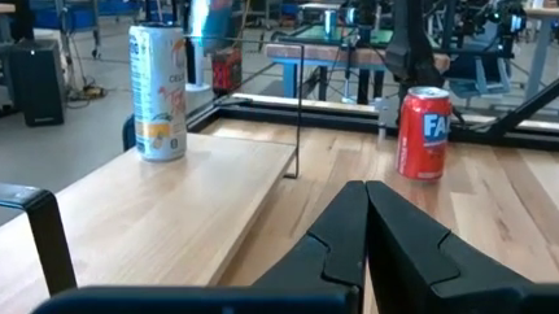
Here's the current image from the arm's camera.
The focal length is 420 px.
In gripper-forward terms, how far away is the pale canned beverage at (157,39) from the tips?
Looks like 35.3 centimeters.

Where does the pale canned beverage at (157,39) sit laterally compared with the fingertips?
19.3 centimeters left or so.

